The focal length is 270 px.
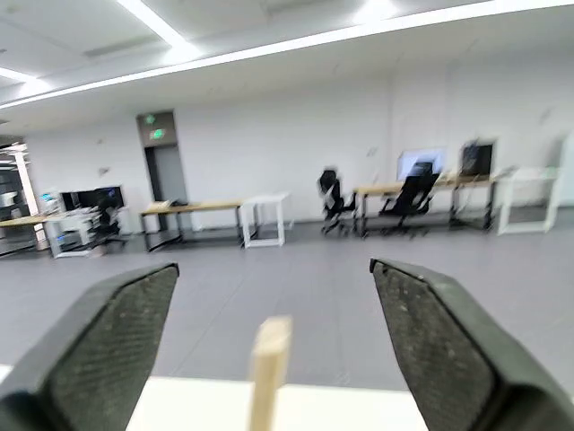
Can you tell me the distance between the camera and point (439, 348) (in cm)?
6.3

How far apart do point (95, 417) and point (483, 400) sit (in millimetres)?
79

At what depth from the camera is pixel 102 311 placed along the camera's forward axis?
0.062 m

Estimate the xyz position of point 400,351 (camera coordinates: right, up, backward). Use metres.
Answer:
(0.034, -0.034, -0.079)

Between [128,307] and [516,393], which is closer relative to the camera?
[516,393]

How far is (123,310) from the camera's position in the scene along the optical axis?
0.223 ft

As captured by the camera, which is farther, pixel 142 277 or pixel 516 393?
pixel 142 277

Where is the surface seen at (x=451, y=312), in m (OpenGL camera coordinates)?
(0.038, -0.017, -0.061)

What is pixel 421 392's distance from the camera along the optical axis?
69 mm

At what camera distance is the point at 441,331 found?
0.063 metres

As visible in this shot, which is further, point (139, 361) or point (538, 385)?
point (139, 361)

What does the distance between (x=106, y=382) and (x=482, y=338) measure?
8.1 cm

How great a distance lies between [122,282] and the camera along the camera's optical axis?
71 millimetres

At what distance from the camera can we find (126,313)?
0.069m

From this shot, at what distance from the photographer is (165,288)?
90 mm

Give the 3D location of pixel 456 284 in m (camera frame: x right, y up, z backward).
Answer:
(0.043, -0.012, -0.067)

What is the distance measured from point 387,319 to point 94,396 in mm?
80

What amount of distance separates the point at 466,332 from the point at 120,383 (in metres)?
0.079

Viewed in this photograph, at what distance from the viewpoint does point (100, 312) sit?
0.202 ft

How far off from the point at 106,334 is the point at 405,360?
77mm
